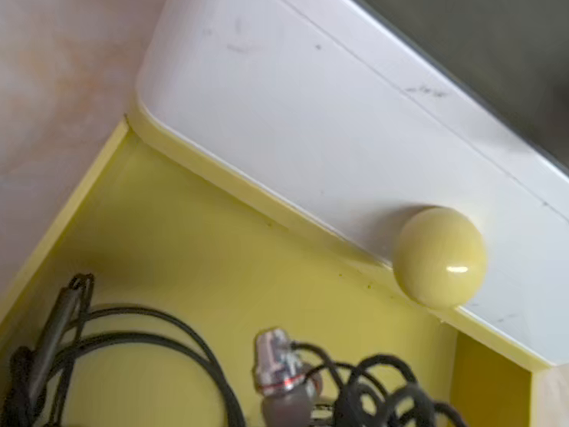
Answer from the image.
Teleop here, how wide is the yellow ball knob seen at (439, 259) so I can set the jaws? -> Around 1.1 inches
